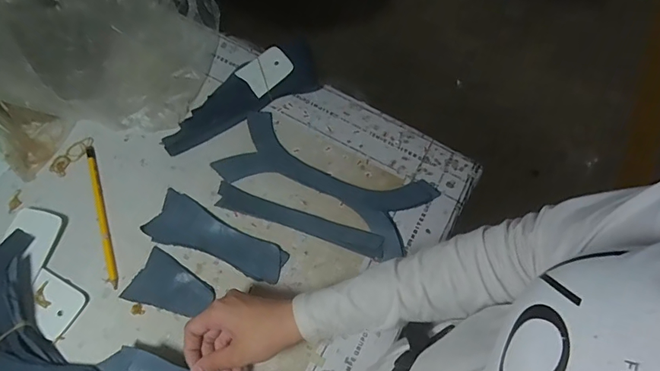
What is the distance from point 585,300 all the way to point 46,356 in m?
0.470

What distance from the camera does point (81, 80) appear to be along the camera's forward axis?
0.537 metres

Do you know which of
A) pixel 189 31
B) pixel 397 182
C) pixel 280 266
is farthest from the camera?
pixel 189 31

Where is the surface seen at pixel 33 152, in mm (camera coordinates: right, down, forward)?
(-353, -39, 531)

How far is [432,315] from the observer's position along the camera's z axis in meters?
0.394

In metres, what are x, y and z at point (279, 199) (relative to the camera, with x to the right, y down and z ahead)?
(-0.060, 0.017, 0.533)

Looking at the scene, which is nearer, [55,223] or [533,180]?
[55,223]

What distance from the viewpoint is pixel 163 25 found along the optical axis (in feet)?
2.021

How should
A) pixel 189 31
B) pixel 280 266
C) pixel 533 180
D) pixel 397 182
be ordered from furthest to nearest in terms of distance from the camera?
1. pixel 533 180
2. pixel 189 31
3. pixel 397 182
4. pixel 280 266

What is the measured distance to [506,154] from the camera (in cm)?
158.7

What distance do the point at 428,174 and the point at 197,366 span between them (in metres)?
0.336

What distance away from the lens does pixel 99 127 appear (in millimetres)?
553

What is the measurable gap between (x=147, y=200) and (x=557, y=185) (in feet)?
4.924

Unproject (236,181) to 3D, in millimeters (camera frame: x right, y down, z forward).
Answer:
(-113, -5, 540)

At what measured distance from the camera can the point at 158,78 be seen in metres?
0.572

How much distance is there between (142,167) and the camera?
1.773 ft

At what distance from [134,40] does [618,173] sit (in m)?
1.624

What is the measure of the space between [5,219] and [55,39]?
213mm

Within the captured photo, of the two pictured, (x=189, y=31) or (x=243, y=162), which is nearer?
(x=243, y=162)

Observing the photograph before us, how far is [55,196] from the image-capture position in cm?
51.5

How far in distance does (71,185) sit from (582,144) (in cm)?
158.8

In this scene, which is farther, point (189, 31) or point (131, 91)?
point (189, 31)

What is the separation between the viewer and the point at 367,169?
1.827 feet
